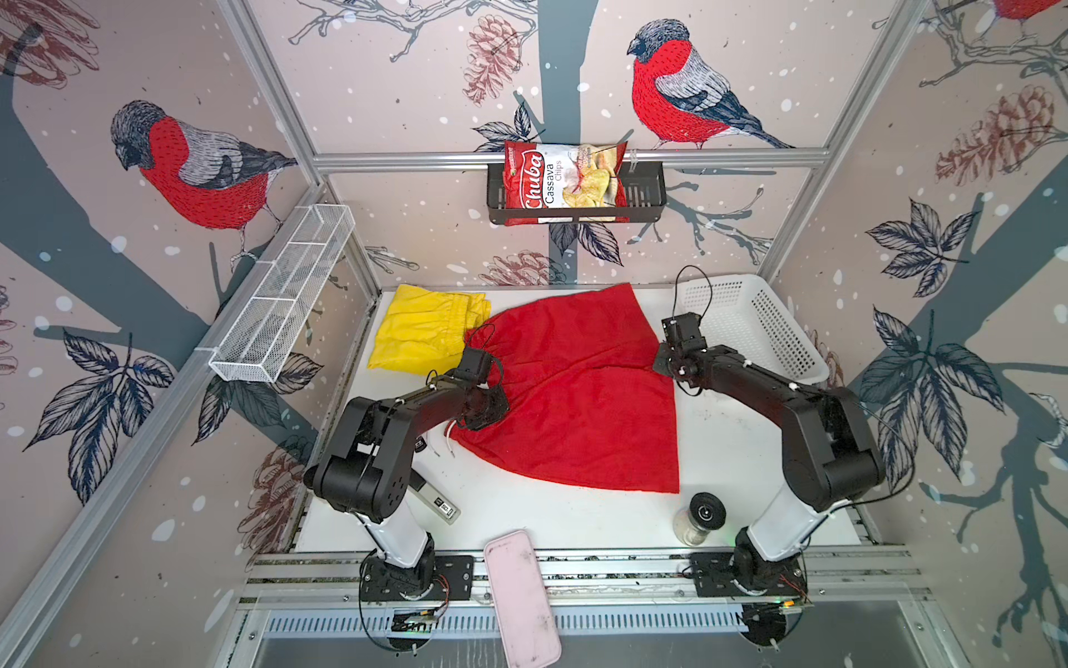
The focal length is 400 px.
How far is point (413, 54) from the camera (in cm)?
82.9
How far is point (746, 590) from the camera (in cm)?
71.4
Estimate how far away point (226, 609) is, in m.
0.701
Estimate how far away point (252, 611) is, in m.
0.718
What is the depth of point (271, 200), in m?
0.844
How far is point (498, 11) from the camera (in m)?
0.776
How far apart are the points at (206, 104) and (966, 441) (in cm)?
138.3
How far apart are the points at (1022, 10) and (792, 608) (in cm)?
98.1
